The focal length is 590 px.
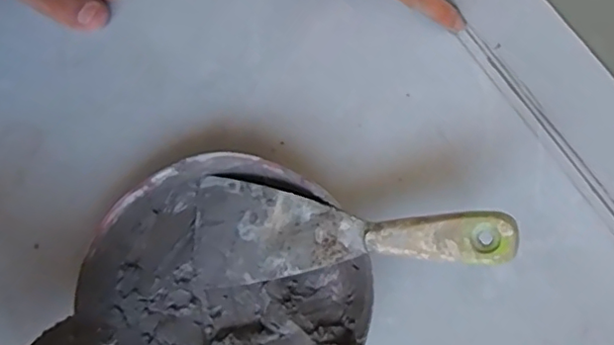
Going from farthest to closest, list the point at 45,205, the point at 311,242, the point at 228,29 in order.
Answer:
the point at 228,29, the point at 45,205, the point at 311,242

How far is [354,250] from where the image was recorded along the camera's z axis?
0.36 m

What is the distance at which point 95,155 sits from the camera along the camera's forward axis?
43.2 cm

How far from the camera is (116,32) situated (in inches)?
18.25

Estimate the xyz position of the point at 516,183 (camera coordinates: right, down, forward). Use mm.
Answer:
(151, 8, 411)

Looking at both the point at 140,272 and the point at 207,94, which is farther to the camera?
the point at 207,94

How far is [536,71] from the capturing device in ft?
1.29

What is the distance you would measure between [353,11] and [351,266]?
0.662 ft

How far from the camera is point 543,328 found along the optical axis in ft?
1.25

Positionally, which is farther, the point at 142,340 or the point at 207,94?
the point at 207,94

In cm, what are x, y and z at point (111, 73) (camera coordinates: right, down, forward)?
(-14.5, -7.5, 45.1)

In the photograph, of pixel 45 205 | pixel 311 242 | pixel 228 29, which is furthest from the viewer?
pixel 228 29

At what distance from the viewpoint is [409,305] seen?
0.39 meters

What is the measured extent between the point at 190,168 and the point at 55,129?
0.12 meters

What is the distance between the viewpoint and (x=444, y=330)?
0.38 m

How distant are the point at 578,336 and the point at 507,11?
0.729ft

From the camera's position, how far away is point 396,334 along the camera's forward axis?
38.4 centimetres

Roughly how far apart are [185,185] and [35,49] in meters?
0.17

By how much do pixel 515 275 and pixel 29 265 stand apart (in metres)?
0.32

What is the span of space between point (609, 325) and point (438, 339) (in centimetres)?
11.5

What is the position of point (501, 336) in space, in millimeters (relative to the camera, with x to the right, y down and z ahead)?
(128, 107, 380)

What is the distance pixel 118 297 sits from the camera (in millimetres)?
396

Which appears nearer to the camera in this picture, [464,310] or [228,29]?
[464,310]
